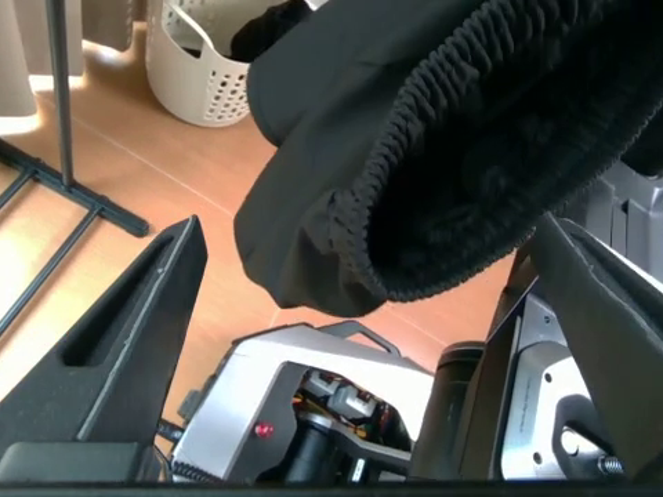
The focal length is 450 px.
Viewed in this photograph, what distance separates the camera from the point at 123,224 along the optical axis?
108.9cm

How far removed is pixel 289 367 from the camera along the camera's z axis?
904mm

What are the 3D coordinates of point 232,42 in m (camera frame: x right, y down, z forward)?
(-0.290, -0.607, 1.321)

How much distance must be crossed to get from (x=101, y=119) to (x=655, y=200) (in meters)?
1.214

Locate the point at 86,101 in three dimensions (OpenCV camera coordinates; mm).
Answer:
(-639, -384, 1176)

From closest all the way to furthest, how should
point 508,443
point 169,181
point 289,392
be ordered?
point 508,443
point 289,392
point 169,181

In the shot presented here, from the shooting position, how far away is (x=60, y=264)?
100.6 cm

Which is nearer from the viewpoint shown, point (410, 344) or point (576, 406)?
point (576, 406)

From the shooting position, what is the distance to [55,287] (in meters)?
0.986

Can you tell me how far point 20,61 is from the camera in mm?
859

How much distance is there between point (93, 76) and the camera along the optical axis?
1209 millimetres

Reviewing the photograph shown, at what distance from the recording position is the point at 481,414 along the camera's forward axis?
348mm

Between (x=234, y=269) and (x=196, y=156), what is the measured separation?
1.130 ft

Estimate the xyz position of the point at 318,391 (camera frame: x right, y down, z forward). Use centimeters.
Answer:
(-2.8, 31.0, 97.4)

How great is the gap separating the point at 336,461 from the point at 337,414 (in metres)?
0.119

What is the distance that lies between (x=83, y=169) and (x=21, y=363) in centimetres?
47.4

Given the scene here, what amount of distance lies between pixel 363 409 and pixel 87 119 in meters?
0.991

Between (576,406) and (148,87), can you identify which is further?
(148,87)

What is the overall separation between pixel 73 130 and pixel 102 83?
0.563 ft

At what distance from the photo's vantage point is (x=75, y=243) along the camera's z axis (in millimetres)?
1036

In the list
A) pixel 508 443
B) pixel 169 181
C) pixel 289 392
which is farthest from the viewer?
pixel 169 181

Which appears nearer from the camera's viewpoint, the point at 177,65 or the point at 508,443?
the point at 508,443

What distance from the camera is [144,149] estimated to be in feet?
3.937
